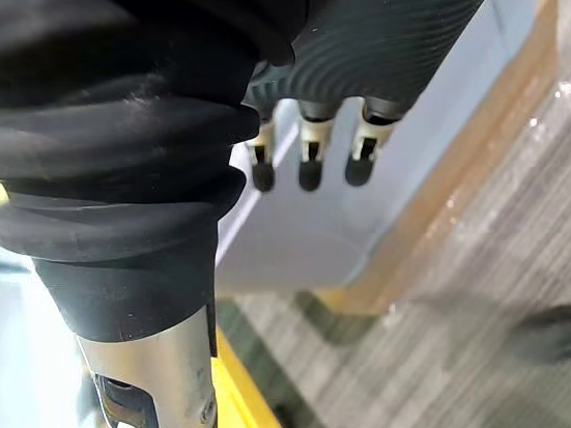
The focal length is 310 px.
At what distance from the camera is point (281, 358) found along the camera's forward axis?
0.717 meters

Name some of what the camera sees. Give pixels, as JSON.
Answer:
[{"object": "grey bin wall", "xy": [307, 237]}]

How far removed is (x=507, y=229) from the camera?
20.63 inches

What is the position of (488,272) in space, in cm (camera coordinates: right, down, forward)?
(32.8, 9.5, 52.6)

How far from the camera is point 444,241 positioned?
1.878ft

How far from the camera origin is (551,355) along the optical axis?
1.497 feet

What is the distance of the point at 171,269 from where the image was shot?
0.060 meters

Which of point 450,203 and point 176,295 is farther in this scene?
point 450,203

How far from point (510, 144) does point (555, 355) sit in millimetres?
326

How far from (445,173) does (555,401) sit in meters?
0.353

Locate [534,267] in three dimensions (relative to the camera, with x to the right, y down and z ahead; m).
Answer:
(0.374, 0.082, 0.493)

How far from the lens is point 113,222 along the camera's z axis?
50 millimetres

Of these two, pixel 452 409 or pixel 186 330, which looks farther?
pixel 452 409

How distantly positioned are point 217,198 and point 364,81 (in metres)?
0.061

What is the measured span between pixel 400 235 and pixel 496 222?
6.47 inches

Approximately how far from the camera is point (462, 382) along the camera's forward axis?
1.682 ft

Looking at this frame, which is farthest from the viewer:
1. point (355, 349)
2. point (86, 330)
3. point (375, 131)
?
point (355, 349)

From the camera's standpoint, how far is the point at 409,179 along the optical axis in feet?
1.389
